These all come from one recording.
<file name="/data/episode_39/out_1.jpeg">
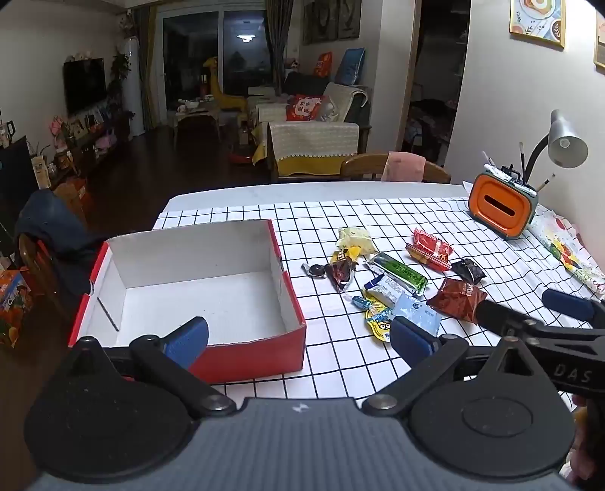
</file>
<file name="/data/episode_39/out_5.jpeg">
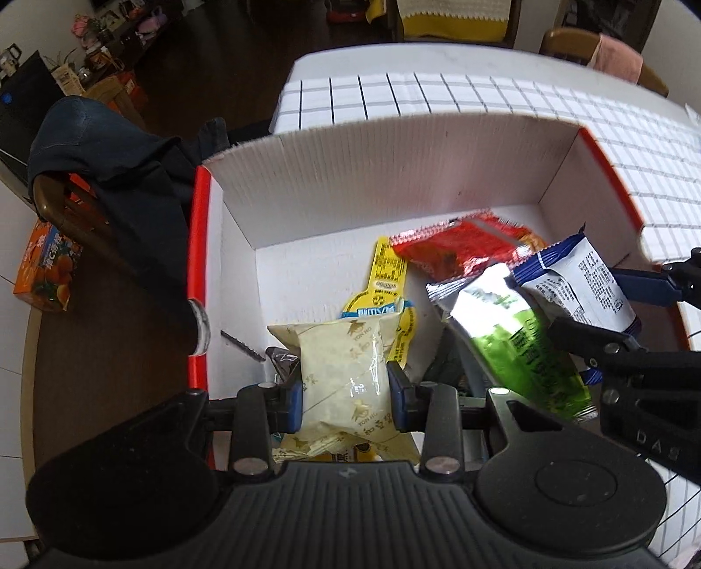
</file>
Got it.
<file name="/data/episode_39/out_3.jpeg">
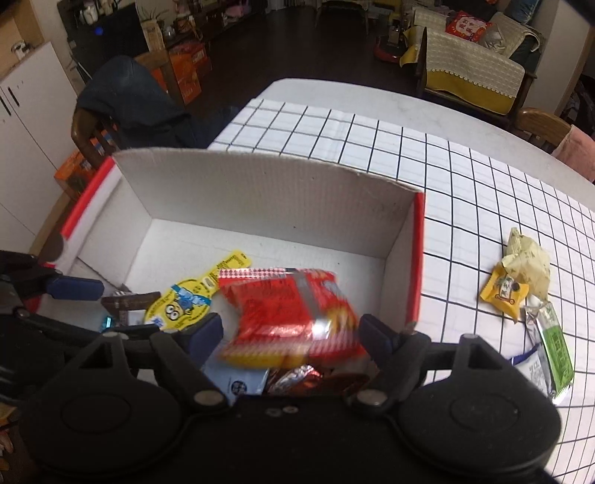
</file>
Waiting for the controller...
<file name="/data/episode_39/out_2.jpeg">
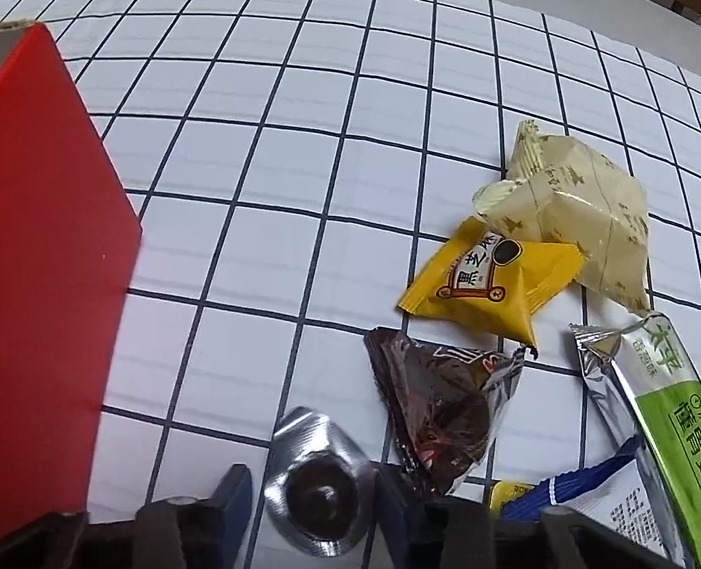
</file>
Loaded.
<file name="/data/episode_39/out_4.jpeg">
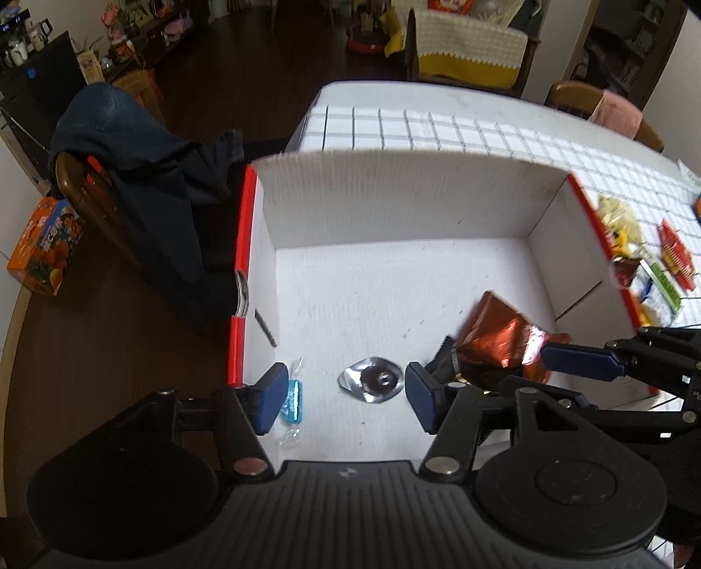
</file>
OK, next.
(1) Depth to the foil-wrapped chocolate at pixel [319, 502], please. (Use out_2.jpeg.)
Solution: 5.8 in.
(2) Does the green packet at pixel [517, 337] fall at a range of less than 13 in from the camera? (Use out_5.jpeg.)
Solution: Yes.
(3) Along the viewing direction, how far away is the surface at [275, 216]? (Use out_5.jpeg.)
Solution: 9.5 in.
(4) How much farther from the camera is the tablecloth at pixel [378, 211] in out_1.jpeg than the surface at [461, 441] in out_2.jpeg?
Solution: 21.6 in.
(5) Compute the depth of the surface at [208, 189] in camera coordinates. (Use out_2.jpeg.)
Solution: 8.3 in.
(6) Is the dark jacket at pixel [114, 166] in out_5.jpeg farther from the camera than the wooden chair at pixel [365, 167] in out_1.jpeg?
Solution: No.
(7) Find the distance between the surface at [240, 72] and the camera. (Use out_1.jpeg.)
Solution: 160.3 in.
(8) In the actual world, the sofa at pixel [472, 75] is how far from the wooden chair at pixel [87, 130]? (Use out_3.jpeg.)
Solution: 77.2 in.
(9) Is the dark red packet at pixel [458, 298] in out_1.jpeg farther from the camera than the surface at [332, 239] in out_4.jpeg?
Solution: Yes.
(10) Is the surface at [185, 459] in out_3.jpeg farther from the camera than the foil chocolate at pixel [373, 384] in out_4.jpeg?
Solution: No.
